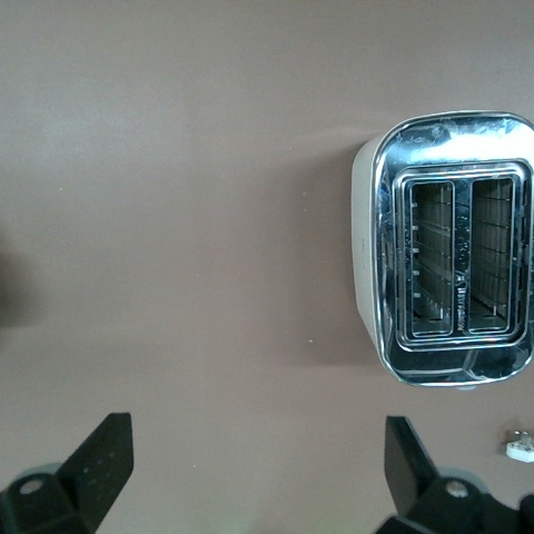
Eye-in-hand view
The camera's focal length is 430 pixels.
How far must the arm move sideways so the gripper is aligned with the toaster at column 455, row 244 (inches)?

6.2 inches to the right

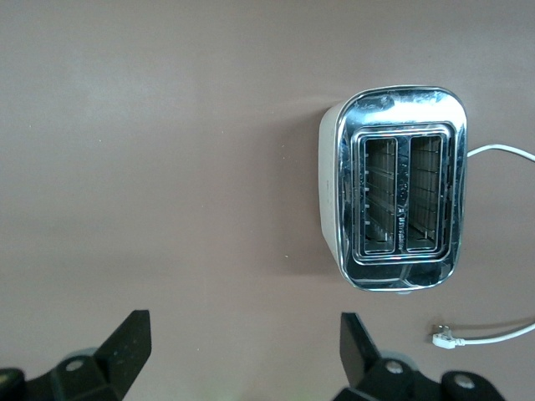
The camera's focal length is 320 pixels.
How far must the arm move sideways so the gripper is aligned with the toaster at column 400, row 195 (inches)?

6.6 inches to the right

